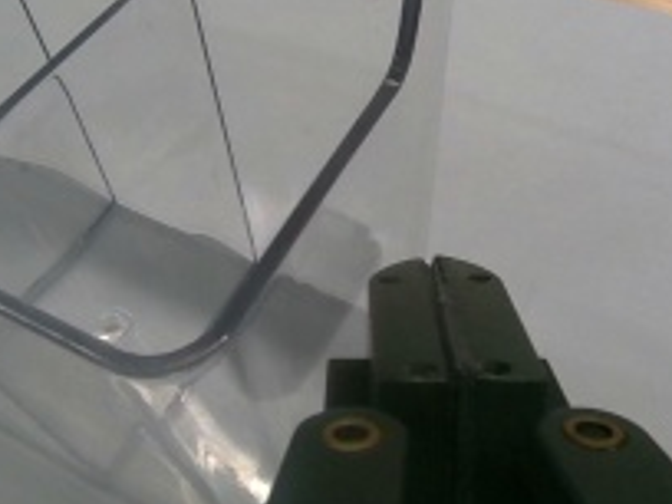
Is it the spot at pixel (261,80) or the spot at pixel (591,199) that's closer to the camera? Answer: The spot at pixel (261,80) and the spot at pixel (591,199) differ in depth, and the closer of them is the spot at pixel (591,199).
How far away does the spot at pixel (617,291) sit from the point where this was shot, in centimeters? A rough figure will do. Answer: The spot at pixel (617,291) sits 16 cm from the camera.
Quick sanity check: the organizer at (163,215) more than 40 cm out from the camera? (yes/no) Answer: no
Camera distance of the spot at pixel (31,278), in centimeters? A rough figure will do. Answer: The distance between the lens and the spot at pixel (31,278) is 17 cm.
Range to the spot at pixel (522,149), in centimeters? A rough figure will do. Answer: In camera coordinates, the spot at pixel (522,149) has a depth of 19 cm.
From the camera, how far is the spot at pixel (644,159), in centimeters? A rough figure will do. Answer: The depth of the spot at pixel (644,159) is 18 cm.
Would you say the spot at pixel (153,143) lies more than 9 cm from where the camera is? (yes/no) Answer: yes
